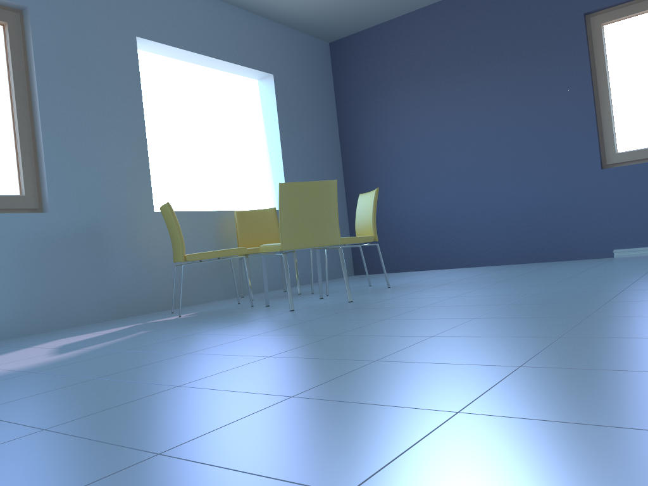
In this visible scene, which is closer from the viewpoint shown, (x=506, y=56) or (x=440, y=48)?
(x=506, y=56)

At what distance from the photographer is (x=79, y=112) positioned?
11.9ft

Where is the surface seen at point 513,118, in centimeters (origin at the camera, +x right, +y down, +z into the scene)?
(165, -109, 489)

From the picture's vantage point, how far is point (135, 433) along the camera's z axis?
1.08m

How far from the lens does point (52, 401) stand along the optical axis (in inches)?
56.9

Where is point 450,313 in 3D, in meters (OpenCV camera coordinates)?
(0.51, 0.29, 2.28)

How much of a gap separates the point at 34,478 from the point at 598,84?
4.79 metres

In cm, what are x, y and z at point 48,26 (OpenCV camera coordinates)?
(-172, -136, 351)

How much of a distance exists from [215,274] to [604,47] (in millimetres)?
3583

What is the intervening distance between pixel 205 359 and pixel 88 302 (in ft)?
6.70

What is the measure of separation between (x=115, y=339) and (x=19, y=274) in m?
1.02

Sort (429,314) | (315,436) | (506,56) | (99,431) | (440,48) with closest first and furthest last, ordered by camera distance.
(315,436), (99,431), (429,314), (506,56), (440,48)

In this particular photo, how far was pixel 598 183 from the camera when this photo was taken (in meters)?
4.52

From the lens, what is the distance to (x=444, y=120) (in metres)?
5.27

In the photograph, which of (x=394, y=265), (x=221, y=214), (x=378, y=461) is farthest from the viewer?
(x=394, y=265)

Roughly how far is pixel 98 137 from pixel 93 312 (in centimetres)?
115

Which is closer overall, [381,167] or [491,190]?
[491,190]

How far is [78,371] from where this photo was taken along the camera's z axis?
1.86 metres

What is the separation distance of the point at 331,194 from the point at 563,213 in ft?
8.13

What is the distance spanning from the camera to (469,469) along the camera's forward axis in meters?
0.76

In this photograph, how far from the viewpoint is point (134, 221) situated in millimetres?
3872

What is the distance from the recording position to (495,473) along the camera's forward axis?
73 centimetres
